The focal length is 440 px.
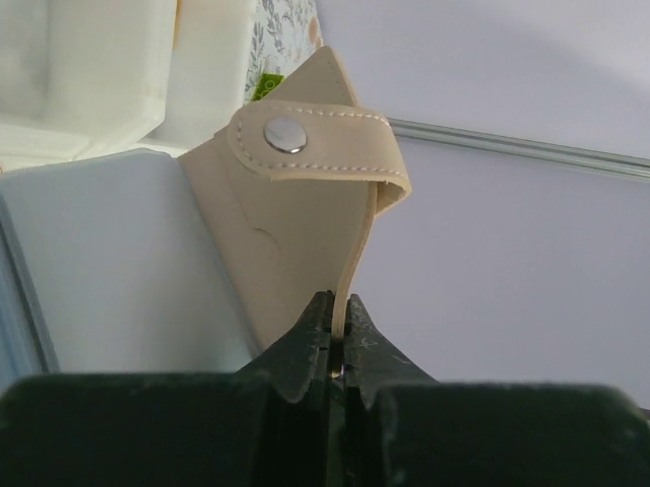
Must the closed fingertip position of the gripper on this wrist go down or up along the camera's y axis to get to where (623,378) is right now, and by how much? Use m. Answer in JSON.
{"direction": "down", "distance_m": 0.211}

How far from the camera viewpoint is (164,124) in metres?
0.41

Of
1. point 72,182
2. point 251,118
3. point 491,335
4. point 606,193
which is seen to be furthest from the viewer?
point 606,193

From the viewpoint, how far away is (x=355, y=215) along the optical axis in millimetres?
129

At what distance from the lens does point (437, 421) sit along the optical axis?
3.1 centimetres

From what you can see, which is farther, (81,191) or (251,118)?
(81,191)

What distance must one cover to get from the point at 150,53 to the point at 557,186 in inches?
32.37

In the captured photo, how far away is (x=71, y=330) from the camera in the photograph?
0.12 meters

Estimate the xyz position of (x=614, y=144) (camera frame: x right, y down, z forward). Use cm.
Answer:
(56.6, -19.3, 82.4)

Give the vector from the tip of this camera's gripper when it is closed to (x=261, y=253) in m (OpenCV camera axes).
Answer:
(-0.027, -0.017, 0.010)

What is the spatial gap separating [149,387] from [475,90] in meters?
0.87

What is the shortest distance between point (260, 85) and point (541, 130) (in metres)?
0.58

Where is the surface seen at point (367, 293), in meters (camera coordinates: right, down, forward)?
(0.082, 0.097, 0.842)

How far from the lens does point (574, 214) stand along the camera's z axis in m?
0.83

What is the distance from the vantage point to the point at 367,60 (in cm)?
81.1

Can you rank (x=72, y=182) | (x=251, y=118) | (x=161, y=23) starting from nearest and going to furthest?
(x=251, y=118)
(x=72, y=182)
(x=161, y=23)

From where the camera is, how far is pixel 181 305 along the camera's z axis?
14.7cm

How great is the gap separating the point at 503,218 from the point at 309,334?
836mm

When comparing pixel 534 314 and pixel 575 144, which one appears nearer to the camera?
pixel 534 314

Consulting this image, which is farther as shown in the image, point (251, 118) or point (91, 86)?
point (91, 86)

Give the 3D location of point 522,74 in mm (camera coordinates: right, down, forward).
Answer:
(337, -289, 730)

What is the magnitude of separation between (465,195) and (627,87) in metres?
0.32

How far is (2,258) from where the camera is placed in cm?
12.1

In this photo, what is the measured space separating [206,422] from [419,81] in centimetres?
87.0

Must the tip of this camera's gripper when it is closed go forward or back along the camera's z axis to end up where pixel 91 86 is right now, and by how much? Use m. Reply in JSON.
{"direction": "forward", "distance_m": 0.139}

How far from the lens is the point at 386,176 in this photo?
11.5 centimetres

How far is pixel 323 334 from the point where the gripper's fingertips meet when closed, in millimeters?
46
